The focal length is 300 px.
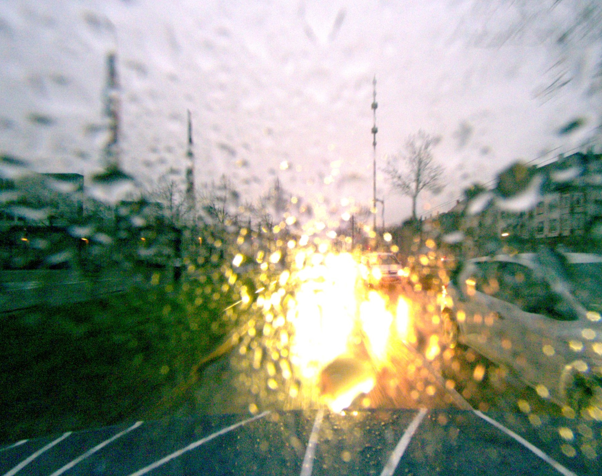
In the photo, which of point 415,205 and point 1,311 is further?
point 415,205

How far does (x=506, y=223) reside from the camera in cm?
5955

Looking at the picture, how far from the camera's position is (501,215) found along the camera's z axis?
61444mm

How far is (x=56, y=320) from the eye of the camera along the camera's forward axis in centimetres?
778

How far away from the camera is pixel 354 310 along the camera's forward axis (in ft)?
29.1

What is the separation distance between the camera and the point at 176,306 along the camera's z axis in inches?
383

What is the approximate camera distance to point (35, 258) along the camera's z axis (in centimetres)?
5170

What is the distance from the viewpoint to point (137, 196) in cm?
3654

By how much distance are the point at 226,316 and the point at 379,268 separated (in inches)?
340

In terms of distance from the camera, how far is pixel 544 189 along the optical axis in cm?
4949

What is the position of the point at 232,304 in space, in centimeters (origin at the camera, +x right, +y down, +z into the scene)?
(-209, 207, 947)

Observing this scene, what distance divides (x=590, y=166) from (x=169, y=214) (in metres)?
42.6

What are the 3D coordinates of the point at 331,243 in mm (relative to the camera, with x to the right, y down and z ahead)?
(1681, 324, 16230)

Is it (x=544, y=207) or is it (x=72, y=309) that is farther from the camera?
(x=544, y=207)

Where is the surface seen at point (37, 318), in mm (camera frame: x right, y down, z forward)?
(-6472, 2004, 7897)

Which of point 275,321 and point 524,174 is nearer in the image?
point 275,321

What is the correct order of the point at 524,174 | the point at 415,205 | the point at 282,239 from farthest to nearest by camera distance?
the point at 524,174, the point at 282,239, the point at 415,205

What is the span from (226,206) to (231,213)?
131 centimetres

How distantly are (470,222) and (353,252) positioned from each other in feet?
136

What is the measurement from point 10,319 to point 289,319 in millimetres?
6515

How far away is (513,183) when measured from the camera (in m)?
57.2

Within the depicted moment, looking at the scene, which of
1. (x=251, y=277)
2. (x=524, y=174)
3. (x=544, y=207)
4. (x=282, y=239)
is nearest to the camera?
(x=251, y=277)

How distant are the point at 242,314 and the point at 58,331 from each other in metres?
3.75
